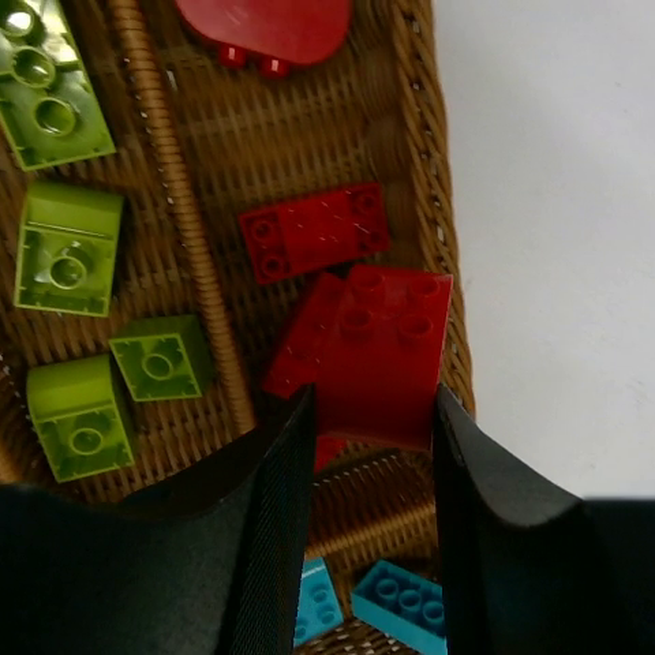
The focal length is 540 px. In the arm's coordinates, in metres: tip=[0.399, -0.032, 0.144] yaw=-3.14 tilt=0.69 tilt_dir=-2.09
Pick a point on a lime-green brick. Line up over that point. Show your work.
Lime-green brick: pixel (78, 410)
Spot straight below the gripper: (375, 394)
Error right in the picture ≈ -0.094 m
Error up in the picture ≈ -0.037 m
Picture right, in the arm's axes = (cos(yaw), sin(yaw)) = (cos(-3.14), sin(-3.14)) = (-1.000, -0.002)
Picture up, in the arm's axes = (-sin(yaw), cos(yaw)) = (0.002, -1.000)
Move = error right · picture right + error up · picture up = -0.094 · (-1.000, -0.002) + (-0.037) · (0.002, -1.000) = (0.094, 0.037) m
Target = tip + move = (0.399, -0.032) + (0.094, 0.037) = (0.493, 0.005) m
Length of the move = √(0.094² + 0.037²) = 0.101 m
Already lined up (within 0.02 m)? 0.101 ≥ 0.02, so no
